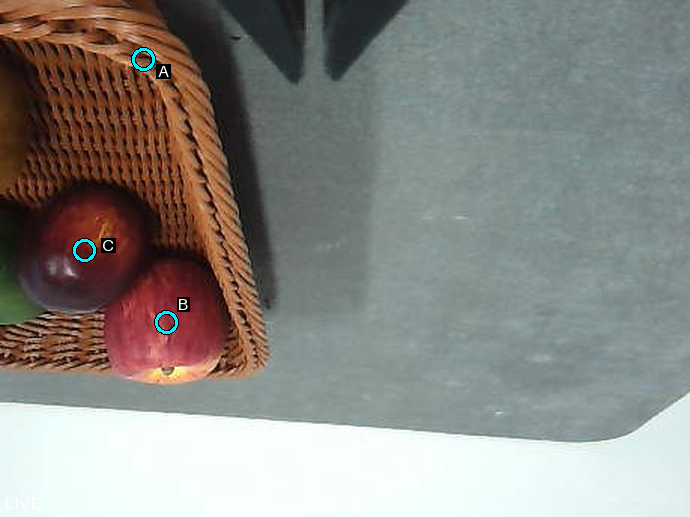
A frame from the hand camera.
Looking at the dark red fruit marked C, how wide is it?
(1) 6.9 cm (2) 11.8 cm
(1)
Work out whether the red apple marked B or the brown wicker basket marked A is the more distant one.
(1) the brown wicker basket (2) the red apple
(2)
